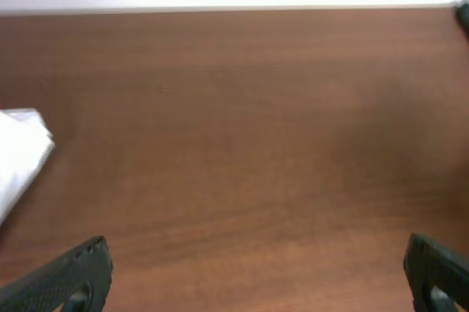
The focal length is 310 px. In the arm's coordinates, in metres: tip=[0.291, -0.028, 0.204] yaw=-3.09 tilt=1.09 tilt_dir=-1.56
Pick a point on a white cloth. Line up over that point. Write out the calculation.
White cloth: at (7, 144)
Spot straight below the gripper: below the picture
Error right in the picture ≈ -0.234 m
Error up in the picture ≈ 0.142 m
Picture right, in the arm's axes = (cos(yaw), sin(yaw)) = (cos(-3.09), sin(-3.09)) = (-0.999, -0.052)
Picture up, in the arm's axes = (-sin(yaw), cos(yaw)) = (0.052, -0.999)
Move = error right * picture right + error up * picture up = -0.234 * (-0.999, -0.052) + 0.142 * (0.052, -0.999) = (0.241, -0.130) m
Target = tip + move = (0.291, -0.028) + (0.241, -0.130) = (0.532, -0.158) m
Distance to move = sqrt(0.241^2 + (-0.130)^2) = 0.274 m
Lined up to begin with (within 0.02 m)? 0.274 >= 0.02, so no
